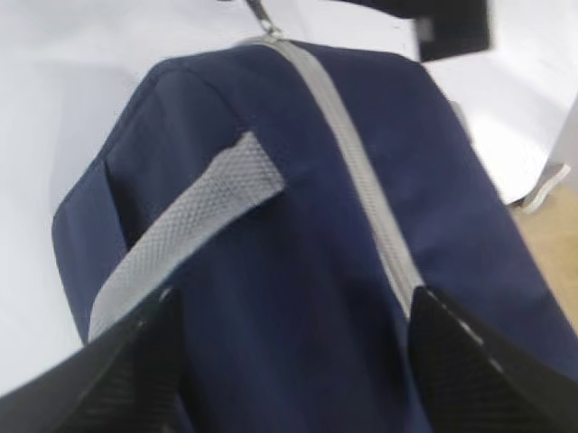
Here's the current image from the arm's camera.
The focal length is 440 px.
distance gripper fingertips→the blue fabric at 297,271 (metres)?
The blue fabric at 297,271 is 0.017 metres away.
